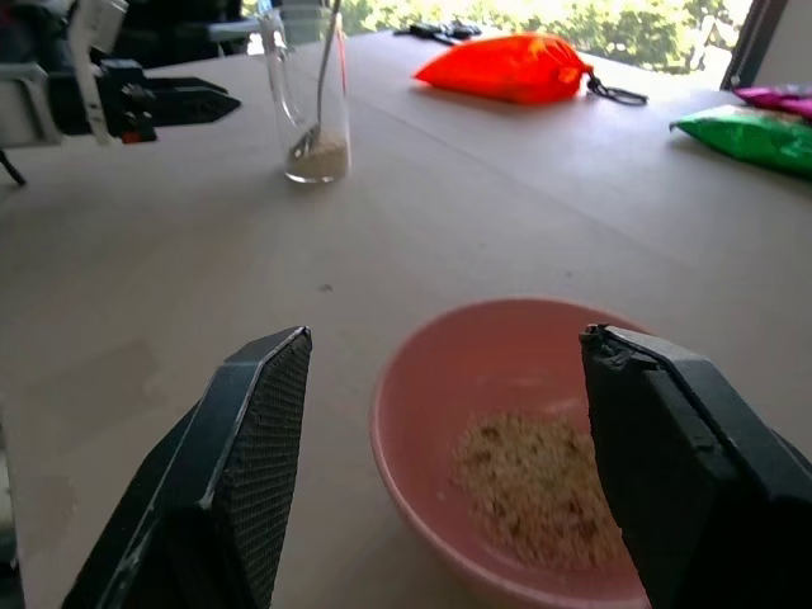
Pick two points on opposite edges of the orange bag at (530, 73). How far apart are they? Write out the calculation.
True span ≈ 7.7 cm
Edges: (530, 33), (530, 104)
Span in the image = 104 − 33 = 71 px
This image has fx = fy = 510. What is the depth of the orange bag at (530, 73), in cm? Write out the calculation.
Depth = focal length × true span / span in the image = 510 × 7.7 / 71 = 55.3 cm
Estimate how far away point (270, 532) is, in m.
0.073
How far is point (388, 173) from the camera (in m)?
0.437
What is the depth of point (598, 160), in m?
0.482
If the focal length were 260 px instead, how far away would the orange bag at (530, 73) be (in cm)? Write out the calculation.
Depth = focal length × true span / span in the image = 260 × 7.7 / 71 = 28.2 cm
